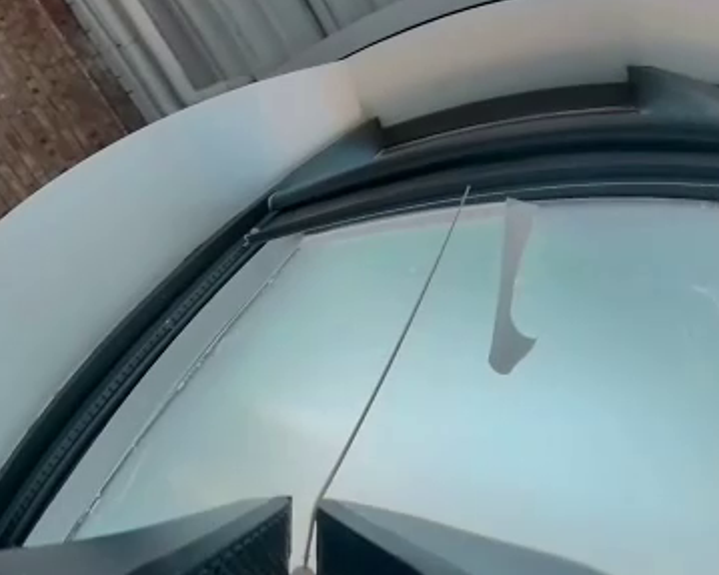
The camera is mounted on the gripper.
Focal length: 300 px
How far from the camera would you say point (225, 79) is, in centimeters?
147.6

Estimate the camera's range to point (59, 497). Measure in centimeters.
20.2

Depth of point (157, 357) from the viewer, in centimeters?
36.3

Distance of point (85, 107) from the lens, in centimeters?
109.7

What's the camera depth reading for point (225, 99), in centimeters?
58.7

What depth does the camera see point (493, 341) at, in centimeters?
25.2

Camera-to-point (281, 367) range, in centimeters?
32.5

